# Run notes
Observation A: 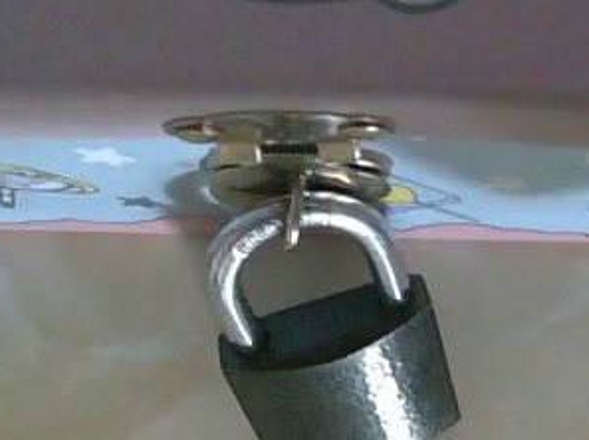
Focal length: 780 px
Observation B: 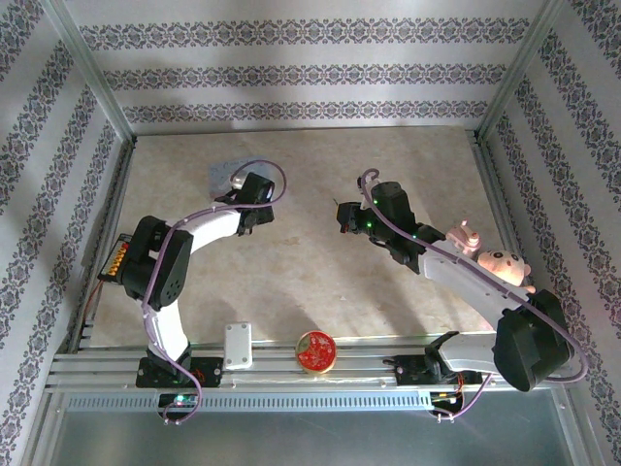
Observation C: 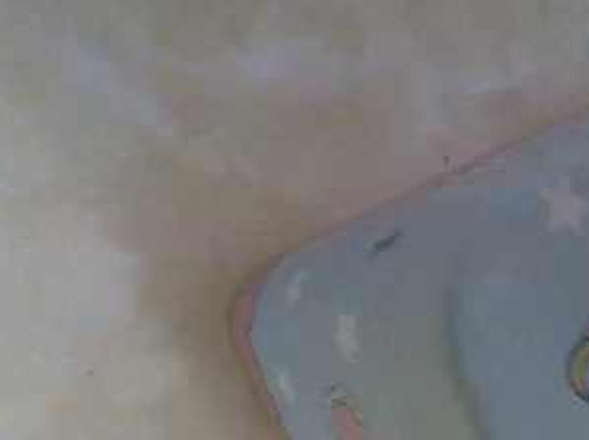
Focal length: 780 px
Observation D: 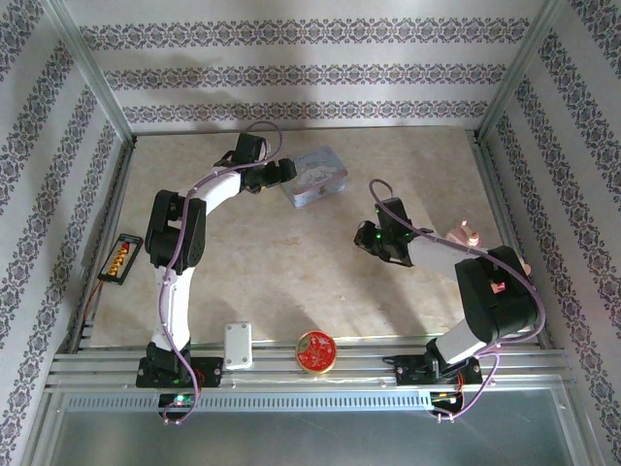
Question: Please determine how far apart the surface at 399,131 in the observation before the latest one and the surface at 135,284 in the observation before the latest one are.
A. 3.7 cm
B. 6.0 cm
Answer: B

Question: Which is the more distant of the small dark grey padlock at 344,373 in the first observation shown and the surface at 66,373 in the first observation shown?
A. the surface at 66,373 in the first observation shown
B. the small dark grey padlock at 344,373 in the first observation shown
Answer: A

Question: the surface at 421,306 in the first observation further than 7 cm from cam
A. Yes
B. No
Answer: A

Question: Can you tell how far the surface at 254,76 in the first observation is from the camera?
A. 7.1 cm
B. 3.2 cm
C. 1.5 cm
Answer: A

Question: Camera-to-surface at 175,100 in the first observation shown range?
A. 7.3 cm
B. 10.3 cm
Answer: A

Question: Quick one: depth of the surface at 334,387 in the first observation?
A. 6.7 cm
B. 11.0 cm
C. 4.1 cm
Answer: B

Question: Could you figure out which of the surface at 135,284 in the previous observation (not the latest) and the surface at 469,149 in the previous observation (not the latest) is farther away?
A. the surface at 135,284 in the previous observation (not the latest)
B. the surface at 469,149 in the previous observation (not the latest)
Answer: B

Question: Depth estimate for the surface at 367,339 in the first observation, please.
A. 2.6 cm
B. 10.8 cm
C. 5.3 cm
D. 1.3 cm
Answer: B

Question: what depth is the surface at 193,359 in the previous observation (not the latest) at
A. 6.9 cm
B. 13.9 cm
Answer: B

